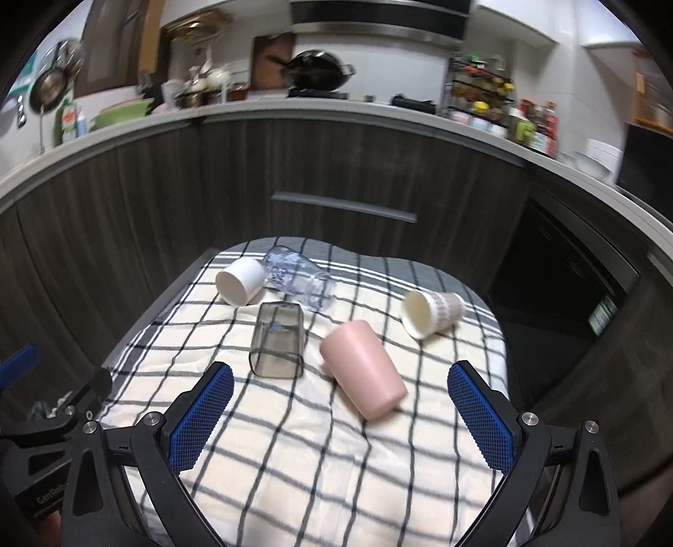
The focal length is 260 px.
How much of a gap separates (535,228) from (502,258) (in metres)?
0.251

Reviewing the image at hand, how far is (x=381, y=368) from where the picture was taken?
0.274 m

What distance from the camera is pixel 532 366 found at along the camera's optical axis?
0.586m

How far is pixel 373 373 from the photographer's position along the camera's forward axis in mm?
270

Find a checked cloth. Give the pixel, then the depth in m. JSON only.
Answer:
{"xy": [295, 455], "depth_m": 0.236}

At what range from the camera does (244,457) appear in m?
0.223

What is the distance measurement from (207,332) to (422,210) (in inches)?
33.38

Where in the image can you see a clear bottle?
(301, 280)

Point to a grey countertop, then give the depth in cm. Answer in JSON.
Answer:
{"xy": [295, 110], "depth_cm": 76.8}

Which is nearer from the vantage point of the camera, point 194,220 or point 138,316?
point 138,316

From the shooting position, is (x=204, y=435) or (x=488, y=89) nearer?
(x=204, y=435)

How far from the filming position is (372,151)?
0.824 m

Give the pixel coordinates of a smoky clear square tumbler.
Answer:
(278, 341)

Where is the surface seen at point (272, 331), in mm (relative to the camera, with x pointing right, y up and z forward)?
(-84, -52, 306)

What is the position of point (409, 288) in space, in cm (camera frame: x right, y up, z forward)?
(13.2, 0.0, 49.0)

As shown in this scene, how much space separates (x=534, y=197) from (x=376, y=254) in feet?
2.252

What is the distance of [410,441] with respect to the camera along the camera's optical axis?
260 mm

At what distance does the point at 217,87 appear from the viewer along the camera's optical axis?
3.342ft

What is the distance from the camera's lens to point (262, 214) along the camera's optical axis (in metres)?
1.068

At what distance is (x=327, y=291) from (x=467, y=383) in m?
0.352

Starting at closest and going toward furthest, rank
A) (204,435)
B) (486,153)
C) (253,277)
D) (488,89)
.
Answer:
(204,435)
(253,277)
(486,153)
(488,89)
